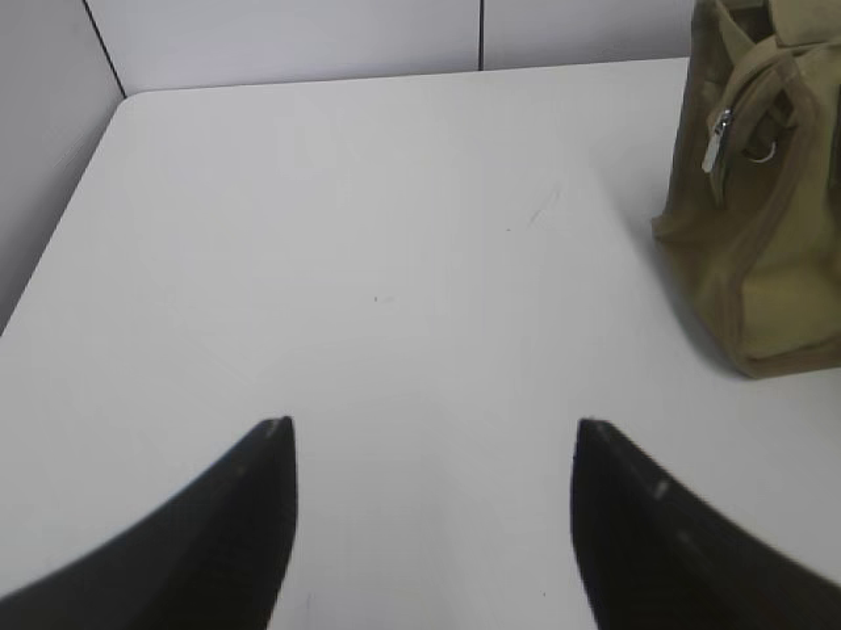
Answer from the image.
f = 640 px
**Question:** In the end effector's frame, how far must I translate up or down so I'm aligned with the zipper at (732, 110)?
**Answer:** 3.7 cm up.

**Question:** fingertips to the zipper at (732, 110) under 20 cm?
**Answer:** No.

